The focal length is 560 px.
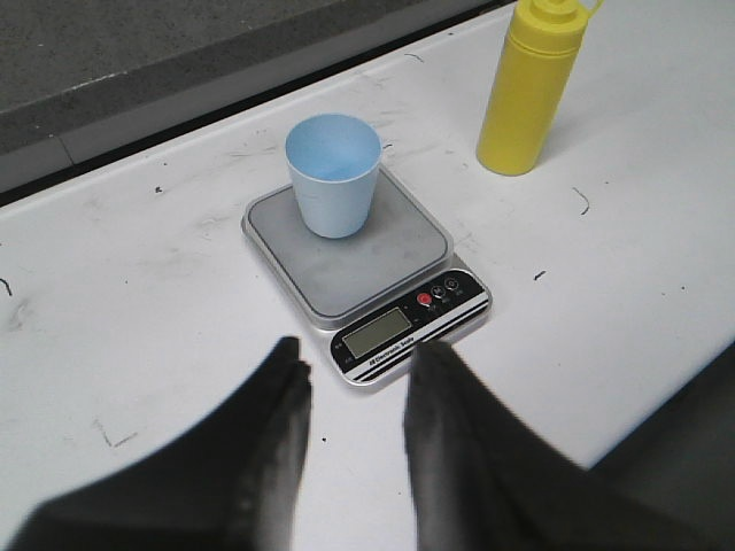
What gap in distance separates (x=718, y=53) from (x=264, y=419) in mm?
836

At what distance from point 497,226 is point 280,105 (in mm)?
282

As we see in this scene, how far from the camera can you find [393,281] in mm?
456

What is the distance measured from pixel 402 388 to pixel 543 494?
37.6 cm

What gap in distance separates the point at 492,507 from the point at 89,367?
1.447ft

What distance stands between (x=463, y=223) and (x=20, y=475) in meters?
0.408

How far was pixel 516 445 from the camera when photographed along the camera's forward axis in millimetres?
81

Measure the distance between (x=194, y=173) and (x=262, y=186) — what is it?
71mm

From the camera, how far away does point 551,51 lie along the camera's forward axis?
46.4 centimetres

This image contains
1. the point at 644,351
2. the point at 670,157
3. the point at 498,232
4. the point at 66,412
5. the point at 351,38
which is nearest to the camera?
the point at 66,412

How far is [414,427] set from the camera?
116 mm

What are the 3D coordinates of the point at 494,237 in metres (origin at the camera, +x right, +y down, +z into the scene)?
(0.119, -0.012, 0.533)

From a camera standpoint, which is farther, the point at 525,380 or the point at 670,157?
the point at 670,157

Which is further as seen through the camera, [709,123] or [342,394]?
[709,123]

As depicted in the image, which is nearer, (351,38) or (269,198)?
(269,198)

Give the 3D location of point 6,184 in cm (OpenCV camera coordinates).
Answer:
(-34.1, -6.2, 53.5)

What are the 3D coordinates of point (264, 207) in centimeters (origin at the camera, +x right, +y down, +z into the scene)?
(-9.1, -3.8, 49.6)

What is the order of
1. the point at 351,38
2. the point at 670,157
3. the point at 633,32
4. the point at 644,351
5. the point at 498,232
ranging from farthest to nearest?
the point at 633,32 → the point at 351,38 → the point at 670,157 → the point at 498,232 → the point at 644,351

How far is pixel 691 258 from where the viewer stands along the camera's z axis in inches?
20.67

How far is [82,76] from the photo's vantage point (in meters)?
0.507

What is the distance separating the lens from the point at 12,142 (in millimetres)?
498

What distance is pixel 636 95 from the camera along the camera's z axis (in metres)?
0.668

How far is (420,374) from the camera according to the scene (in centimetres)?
11.6
